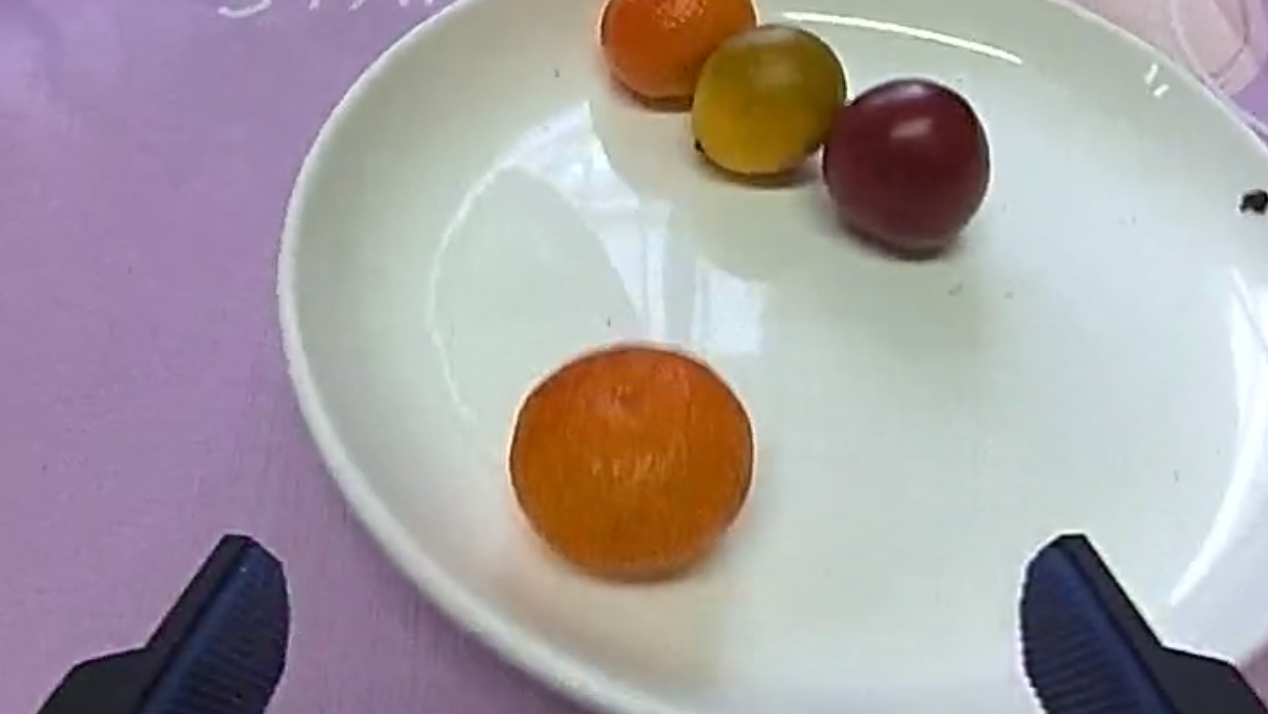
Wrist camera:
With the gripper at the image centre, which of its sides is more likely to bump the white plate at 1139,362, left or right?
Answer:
right
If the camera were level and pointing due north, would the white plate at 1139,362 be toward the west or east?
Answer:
east
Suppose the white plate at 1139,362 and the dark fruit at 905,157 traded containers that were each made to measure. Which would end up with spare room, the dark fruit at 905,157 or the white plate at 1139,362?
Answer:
the dark fruit
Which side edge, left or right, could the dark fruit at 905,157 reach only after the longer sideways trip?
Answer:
left
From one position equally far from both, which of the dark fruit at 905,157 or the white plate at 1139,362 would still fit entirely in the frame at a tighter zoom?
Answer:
the dark fruit
